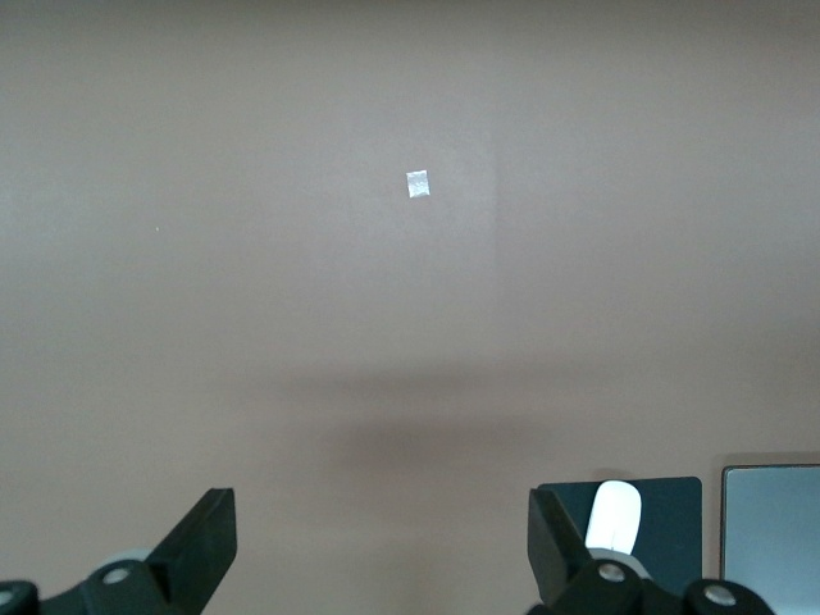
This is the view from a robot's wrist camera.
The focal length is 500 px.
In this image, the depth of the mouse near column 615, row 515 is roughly 60.9 centimetres.
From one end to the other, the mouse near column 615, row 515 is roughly 8.7 centimetres.
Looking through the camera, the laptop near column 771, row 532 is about 61.3 centimetres away.
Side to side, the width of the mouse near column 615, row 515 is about 6.0 centimetres.
